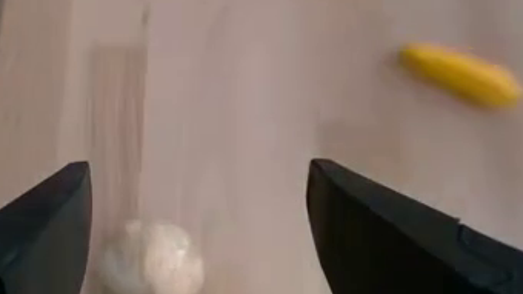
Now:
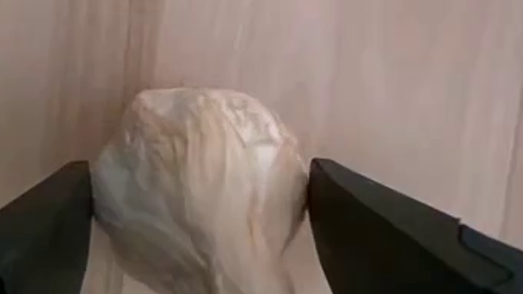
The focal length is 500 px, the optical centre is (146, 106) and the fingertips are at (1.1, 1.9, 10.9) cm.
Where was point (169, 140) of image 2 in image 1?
[138, 244]
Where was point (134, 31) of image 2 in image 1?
[125, 190]
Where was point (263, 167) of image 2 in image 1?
[179, 258]
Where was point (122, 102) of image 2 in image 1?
[120, 229]
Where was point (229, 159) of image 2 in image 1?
[164, 254]
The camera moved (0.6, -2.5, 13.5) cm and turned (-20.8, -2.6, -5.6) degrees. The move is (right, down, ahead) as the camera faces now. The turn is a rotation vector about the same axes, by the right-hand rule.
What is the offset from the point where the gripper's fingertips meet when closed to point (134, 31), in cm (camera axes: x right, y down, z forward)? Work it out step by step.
Match in image 1: (125, 190)
Lens distortion: too large to triangulate
Depth by eye ≈ 13.3 cm
Right of the camera = (x − centre x) × depth ÷ focal length = (134 − 146) × 13.3 ÷ 500 = -0.3 cm
Down from the camera = (y − centre y) × depth ÷ focal length = (31 − 106) × 13.3 ÷ 500 = -2.0 cm
From the fingertips = (right, down, depth) − fingertips = (-0.3, -2.0, 13.3) − (1.1, 1.9, 10.9) = (-1.4, -3.9, 2.4) cm
Is that point where the fingertips would close? no
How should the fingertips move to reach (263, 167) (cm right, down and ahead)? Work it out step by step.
Match in image 1: (179, 258)
Lens distortion: small
Corrected for the turn = (179, 258) rotated by (20.8, 2.6, 5.6) degrees = (194, 76)
Parallax in y = 76 − 167 = -91 px
Pixels from centre = 76 − 106 = -30 px
Depth = (focal length × move down − pixels from centre × move ahead) ÷ parallax = (500 × (-2.5) − (-30) × 13.5) ÷ (-91) = (-1250 − (-405)) ÷ (-91) = -845 ÷ (-91) = 9.3 cm
Right of the camera = (x − centre x) × depth ÷ focal length = (263 − 146) × 9.3 ÷ 500 = 2.2 cm
Down from the camera = (y − centre y) × depth ÷ focal length = (167 − 106) × 9.3 ÷ 500 = 1.1 cm
From the fingertips = (right, down, depth) − fingertips = (2.2, 1.1, 9.3) − (1.1, 1.9, 10.9) = (1.1, -0.8, -1.6) cm
Is that point where the fingertips would close? maybe
